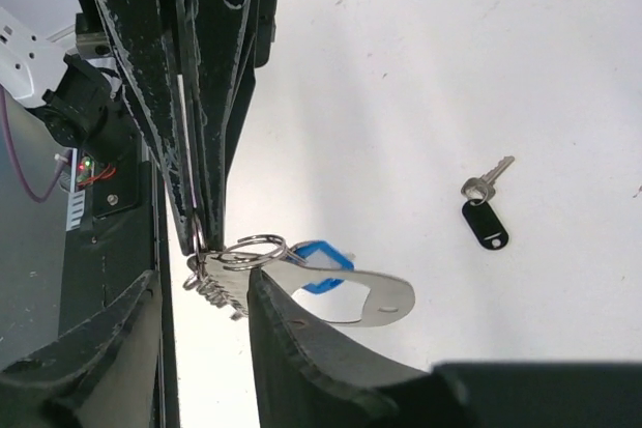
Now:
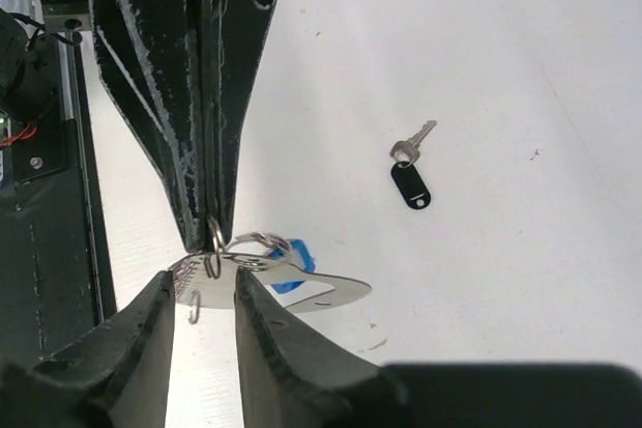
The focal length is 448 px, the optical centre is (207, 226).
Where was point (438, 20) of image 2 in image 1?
[516, 54]
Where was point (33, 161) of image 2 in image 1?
[110, 198]
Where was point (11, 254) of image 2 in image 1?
[84, 283]
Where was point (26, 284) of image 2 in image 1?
[94, 311]
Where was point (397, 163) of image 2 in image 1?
[468, 200]
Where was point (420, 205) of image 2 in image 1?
[497, 246]
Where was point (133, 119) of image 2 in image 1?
moved
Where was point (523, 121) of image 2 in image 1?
[622, 155]
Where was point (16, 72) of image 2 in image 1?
[98, 117]
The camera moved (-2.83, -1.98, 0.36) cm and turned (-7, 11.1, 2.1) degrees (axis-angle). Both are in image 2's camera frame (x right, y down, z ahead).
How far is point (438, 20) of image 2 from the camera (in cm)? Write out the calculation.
Match in image 1: (516, 54)
Lens distortion: small
Without the rotation = (516, 54) rotated by (7, -11.1, -2.1) degrees = (407, 1)
Shift in x = 407 - 438 = -31 px
Pixels from centre = 407 - 207 = 200 px
Depth = (focal length × move right - pixels from centre × move ahead) / shift = (448 × (-2.83) - 200 × 0.36) / (-31) = (-1267.84 - 72) / (-31) = -1339.84 / (-31) = 43.2 cm
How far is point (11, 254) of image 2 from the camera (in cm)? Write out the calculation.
Match in image 1: (84, 283)
Lens distortion: small
Without the rotation = (84, 283) rotated by (7, -11.1, -2.1) degrees = (-13, 236)
Shift in x = -13 - 11 = -24 px
Pixels from centre = -13 - 207 = -220 px
Depth = (focal length × move right - pixels from centre × move ahead) / shift = (448 × (-2.83) - (-220) × 0.36) / (-24) = (-1267.84 - (-79.2)) / (-24) = -1188.64 / (-24) = 49.5 cm
